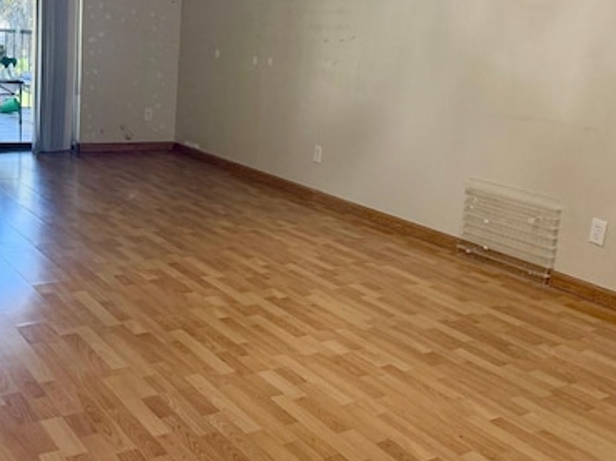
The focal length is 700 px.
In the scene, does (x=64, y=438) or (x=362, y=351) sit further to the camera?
(x=362, y=351)

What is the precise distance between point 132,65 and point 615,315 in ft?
15.7

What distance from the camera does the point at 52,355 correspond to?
2.46 meters

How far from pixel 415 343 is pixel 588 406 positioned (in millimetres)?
667

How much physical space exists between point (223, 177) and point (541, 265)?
2945mm

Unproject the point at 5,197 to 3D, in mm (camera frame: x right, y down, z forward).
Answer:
(-1999, -220, 4548)

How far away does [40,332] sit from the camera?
2637 mm

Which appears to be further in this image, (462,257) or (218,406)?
(462,257)

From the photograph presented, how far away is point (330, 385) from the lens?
8.01 feet

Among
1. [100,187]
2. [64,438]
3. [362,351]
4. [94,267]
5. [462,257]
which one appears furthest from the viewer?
[100,187]

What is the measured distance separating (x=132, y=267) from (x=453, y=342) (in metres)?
1.58

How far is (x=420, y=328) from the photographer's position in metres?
3.01

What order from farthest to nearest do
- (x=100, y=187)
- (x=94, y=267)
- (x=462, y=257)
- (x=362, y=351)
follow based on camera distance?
1. (x=100, y=187)
2. (x=462, y=257)
3. (x=94, y=267)
4. (x=362, y=351)

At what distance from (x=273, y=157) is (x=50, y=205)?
6.08 feet

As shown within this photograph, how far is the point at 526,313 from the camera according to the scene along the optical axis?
3.31 m

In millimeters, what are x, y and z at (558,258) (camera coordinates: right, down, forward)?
(1294, 141, 3682)

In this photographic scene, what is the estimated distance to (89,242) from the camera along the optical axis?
3.77 meters

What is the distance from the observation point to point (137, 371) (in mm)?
2402

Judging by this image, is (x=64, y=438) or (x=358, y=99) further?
(x=358, y=99)

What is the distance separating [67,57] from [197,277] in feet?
12.0

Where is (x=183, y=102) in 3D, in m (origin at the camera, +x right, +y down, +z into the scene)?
(-1.21, -1.25, 6.69)

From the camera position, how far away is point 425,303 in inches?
130

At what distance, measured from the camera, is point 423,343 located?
2.86 metres
